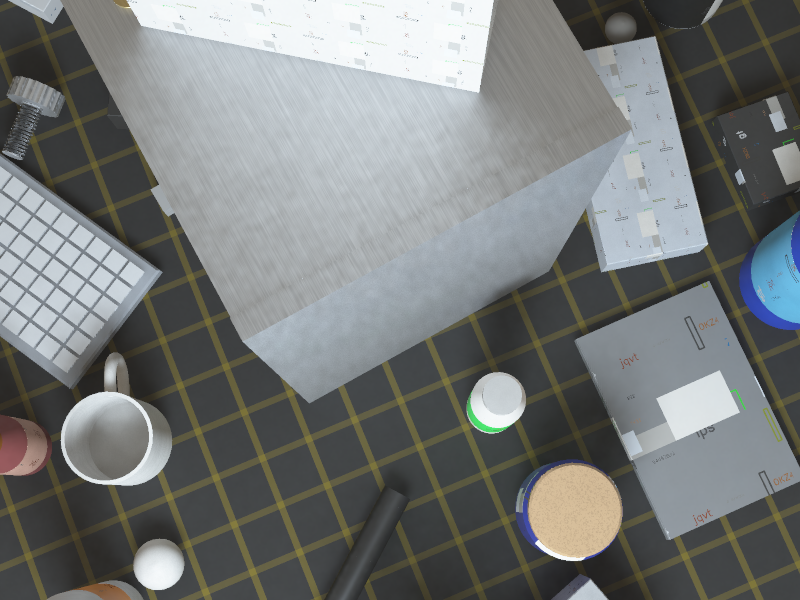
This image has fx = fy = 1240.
Find the real distance, not the image one, between the bottle at pixel (496, 402) and the jar at pixel (569, 509).

10.8cm

Compare the depth of the bottle at pixel (496, 402) and the ball at pixel (620, 28); which is closer to the camera?

The bottle

how about the mug at pixel (116, 433), is it farther than 50cm from the camera
(Y/N)

Y

What's the camera's distance to pixel (432, 318)?

99.8cm

Out of pixel (24, 85) and pixel (335, 71), which is closer in?

Pixel (335, 71)

Looking at this photo, what's the depth of the jar at pixel (569, 509)?

98.2cm

Farther one, pixel (768, 202) or pixel (512, 391)?

Pixel (768, 202)

